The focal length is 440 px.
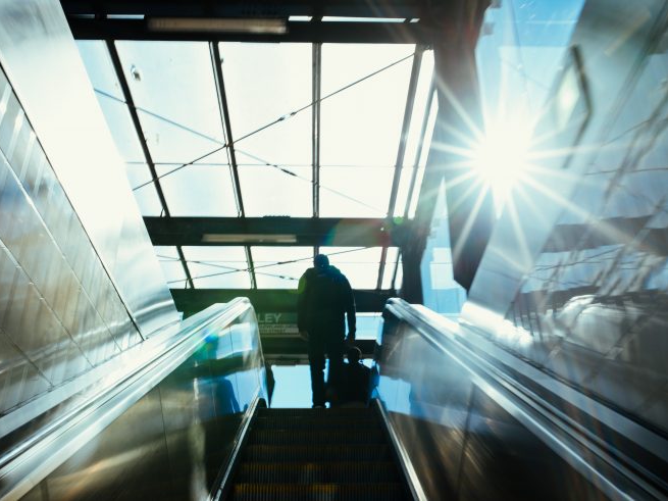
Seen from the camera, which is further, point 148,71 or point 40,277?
point 148,71

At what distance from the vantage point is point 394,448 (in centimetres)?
342

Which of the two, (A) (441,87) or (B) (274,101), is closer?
(A) (441,87)

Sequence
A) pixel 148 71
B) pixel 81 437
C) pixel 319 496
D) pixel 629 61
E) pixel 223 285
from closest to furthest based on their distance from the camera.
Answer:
pixel 81 437, pixel 629 61, pixel 319 496, pixel 148 71, pixel 223 285

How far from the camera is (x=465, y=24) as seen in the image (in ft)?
19.6

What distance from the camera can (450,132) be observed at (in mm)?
6080

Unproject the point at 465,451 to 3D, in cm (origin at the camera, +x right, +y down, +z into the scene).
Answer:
(61, 93, 206)

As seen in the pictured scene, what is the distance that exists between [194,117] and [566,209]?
24.1 feet

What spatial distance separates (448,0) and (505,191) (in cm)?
325

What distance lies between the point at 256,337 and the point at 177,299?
7.43 meters

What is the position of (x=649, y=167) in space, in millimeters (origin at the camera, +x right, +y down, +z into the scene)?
(1090, -286, 1537)

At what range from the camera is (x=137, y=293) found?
4002mm

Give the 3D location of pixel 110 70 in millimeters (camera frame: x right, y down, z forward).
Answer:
(-3746, -3010, 7445)

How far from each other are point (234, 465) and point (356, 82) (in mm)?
6368

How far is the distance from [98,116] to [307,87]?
5.06 meters

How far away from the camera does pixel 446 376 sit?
2.59m

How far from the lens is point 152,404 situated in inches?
83.9

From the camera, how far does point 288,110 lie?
816cm

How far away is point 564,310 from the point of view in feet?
7.16

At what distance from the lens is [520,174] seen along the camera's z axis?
12.0ft

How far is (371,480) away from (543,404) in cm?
207

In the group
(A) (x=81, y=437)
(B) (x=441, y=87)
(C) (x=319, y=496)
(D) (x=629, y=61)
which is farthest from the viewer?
(B) (x=441, y=87)
